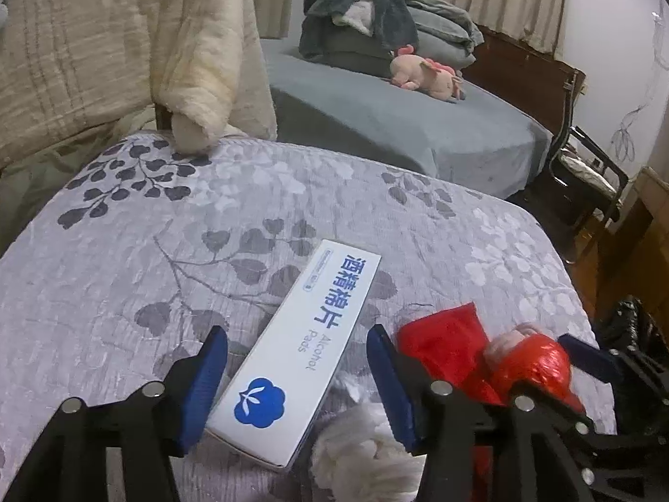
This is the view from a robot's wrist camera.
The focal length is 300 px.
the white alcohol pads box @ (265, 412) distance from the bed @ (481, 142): 0.900 m.
